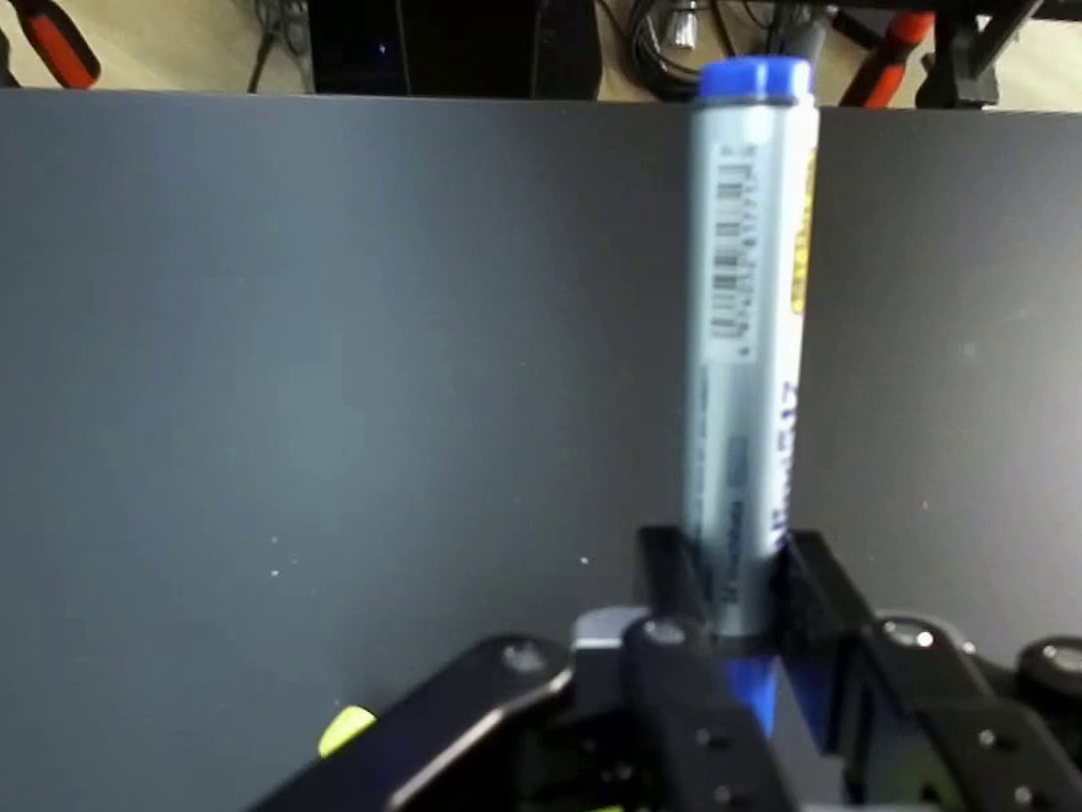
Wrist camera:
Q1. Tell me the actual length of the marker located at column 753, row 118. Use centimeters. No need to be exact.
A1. 9 centimeters

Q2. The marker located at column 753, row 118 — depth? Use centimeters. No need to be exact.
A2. 14 centimeters

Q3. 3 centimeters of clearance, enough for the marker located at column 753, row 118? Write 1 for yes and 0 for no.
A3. 1

